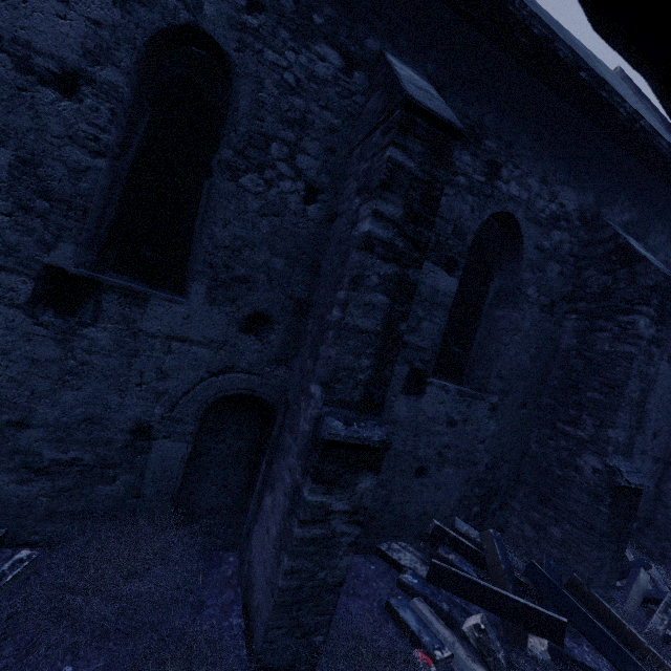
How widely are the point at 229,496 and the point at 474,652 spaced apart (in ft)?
10.6

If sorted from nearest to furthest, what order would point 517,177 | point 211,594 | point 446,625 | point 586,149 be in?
point 211,594
point 446,625
point 517,177
point 586,149

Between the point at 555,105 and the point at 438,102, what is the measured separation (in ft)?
9.53

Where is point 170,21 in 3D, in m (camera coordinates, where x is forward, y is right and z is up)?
(3.20, -1.57, 2.99)

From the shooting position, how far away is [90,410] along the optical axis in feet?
11.1

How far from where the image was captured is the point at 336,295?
3242mm

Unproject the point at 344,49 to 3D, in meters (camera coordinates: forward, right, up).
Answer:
(3.79, 0.10, 3.23)

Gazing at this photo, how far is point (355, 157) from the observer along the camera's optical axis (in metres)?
3.71

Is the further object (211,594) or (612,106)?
(612,106)

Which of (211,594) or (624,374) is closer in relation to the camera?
(211,594)

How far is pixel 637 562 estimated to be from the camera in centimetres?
590

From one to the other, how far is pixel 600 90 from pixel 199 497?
7314mm

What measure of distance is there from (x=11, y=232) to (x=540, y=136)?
21.4 feet

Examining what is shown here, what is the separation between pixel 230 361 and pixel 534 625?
14.9ft

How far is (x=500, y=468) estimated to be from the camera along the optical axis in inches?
218

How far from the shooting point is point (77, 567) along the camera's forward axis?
280cm

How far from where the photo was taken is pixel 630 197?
5766 mm

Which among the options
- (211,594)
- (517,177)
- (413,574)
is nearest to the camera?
(211,594)

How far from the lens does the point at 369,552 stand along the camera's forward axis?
4828 millimetres

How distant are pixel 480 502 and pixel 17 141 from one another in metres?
7.25

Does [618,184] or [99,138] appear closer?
[99,138]

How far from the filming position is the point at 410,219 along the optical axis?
9.93 ft

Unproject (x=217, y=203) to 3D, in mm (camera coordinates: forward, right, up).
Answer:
(3545, -1246, 1390)
